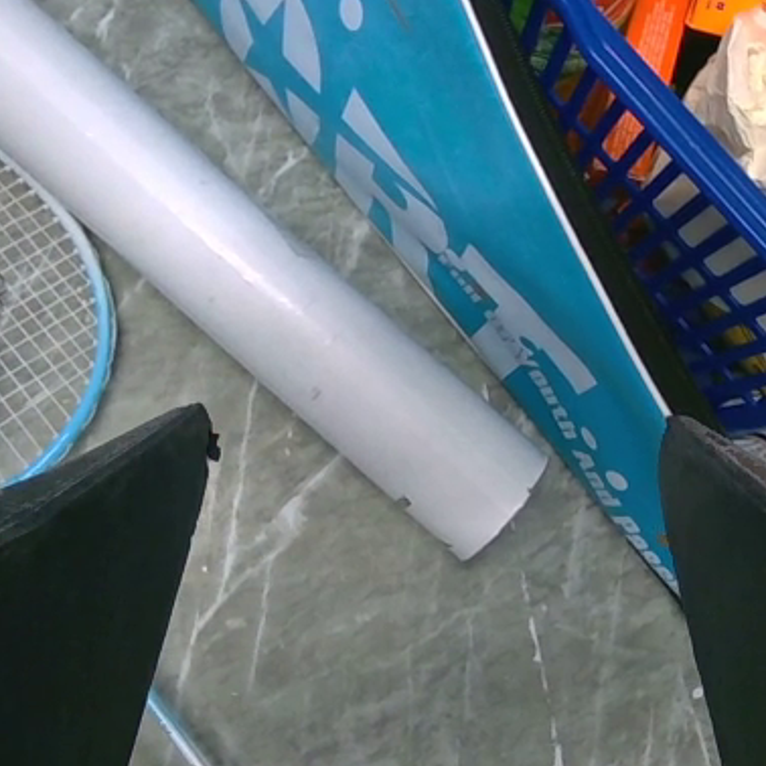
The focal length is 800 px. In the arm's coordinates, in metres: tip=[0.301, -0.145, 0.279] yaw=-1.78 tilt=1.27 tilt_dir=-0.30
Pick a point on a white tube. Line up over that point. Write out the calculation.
White tube: pixel (373, 394)
Where the gripper would land: (292, 559)
Offset right in the picture ≈ 0.024 m
Offset up in the picture ≈ 0.067 m
Picture right, in the arm's axes = (cos(yaw), sin(yaw)) = (cos(-1.78), sin(-1.78)) = (-0.208, -0.978)
Picture up, in the arm's axes = (-sin(yaw), cos(yaw)) = (0.978, -0.208)
Move = offset right × picture right + offset up × picture up = 0.024 × (-0.208, -0.978) + 0.067 × (0.978, -0.208) = (0.061, -0.037) m
Target = tip + move = (0.301, -0.145) + (0.061, -0.037) = (0.362, -0.182) m
Length of the move = √(0.061² + (-0.037)²) = 0.071 m
Lined up already (within 0.02 m)? 0.071 ≥ 0.02, so no
